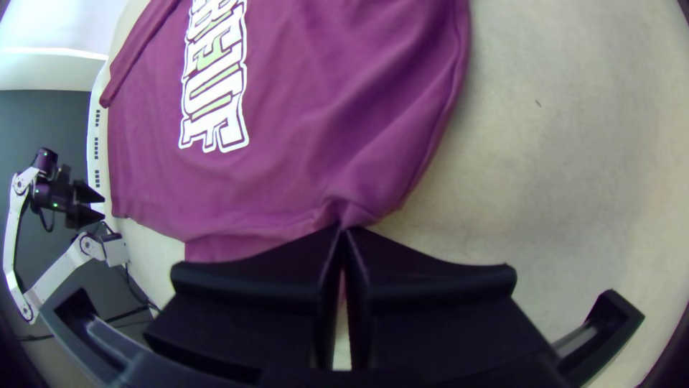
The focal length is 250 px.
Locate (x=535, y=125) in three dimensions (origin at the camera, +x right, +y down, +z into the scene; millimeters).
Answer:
(86, -18, 87)

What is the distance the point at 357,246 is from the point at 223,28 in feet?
0.639

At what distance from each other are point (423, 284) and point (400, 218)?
0.079 meters

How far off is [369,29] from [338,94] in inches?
1.51

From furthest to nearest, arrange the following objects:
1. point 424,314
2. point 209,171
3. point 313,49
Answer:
point 209,171 → point 313,49 → point 424,314

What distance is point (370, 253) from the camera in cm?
6.2

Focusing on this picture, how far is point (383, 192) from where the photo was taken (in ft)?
0.348

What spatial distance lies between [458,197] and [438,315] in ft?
0.256

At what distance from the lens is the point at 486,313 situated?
0.034m

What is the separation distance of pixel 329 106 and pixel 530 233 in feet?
0.385

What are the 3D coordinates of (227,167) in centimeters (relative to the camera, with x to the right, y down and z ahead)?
(-7.9, 0.2, 15.2)

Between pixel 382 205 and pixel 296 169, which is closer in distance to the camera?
pixel 382 205

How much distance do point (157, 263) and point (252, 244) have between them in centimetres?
24.9

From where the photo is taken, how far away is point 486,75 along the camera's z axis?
95mm

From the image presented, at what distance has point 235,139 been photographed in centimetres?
15.4

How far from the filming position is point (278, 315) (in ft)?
0.120

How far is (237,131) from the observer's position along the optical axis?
15.4 centimetres

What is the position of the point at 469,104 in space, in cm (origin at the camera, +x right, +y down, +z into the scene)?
(5.6, -2.7, 10.0)

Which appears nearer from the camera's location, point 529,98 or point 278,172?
point 529,98

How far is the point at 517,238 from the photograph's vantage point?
9.2cm

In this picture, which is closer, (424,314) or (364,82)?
(424,314)

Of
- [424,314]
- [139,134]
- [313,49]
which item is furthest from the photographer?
[139,134]

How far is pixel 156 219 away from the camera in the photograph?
0.211 metres
